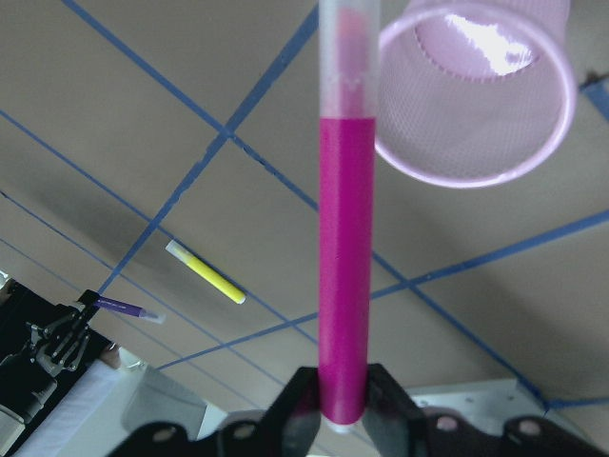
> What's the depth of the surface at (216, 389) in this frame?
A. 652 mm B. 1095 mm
B. 1095 mm
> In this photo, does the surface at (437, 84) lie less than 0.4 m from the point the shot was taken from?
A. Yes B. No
A. Yes
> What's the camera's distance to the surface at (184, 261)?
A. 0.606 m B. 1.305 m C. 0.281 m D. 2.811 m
A. 0.606 m
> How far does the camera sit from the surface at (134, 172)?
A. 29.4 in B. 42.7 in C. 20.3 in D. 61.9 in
C. 20.3 in
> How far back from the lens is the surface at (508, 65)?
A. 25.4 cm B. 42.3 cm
A. 25.4 cm
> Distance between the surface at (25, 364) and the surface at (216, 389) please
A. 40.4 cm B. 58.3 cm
B. 58.3 cm
